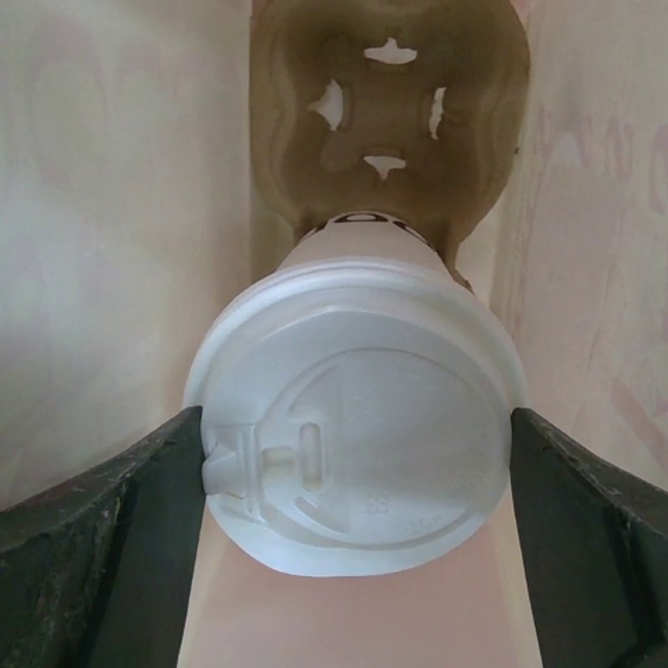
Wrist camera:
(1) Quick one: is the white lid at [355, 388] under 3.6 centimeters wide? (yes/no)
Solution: no
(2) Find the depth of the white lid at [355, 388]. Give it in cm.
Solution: 13.0
